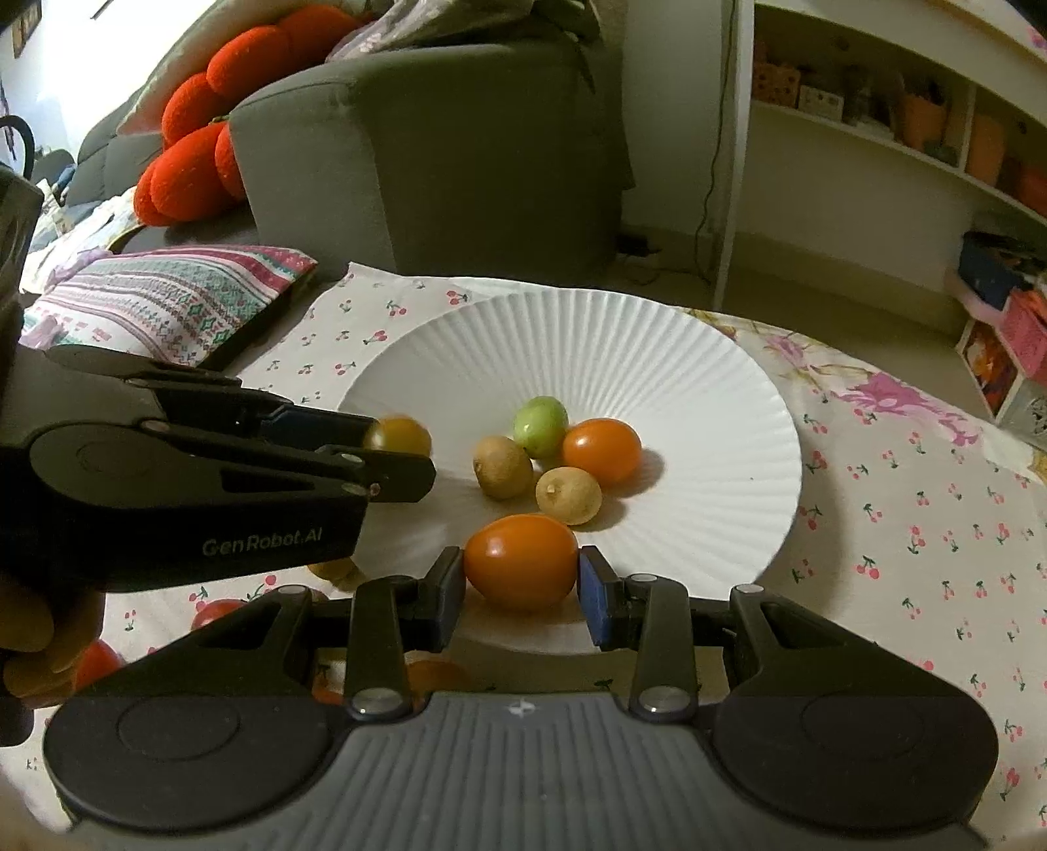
**will need to grip the green fruit at pixel [540, 427], how wide is it**
2.8 cm.

**Which object has the greater depth, the orange tomato-like fruit at pixel [521, 560] or the white ridged plate at pixel [707, 512]?**
The white ridged plate.

**how far the white ridged plate at pixel [707, 512] from the green fruit at pixel [540, 427]**
8.5 cm.

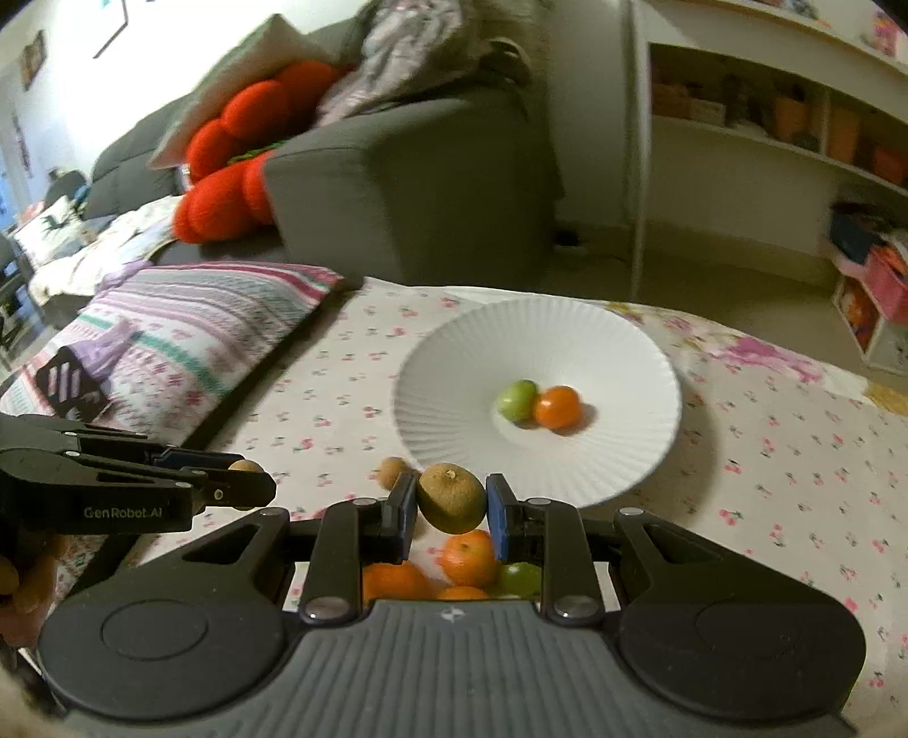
**Which object has the greater depth, the green fruit at pixel [515, 403] or the white ridged plate at pixel [550, 342]?**
The white ridged plate.

**how far the green fruit at pixel [515, 403] from the cherry-print cloth at pixel [786, 467]**
23.6 cm.

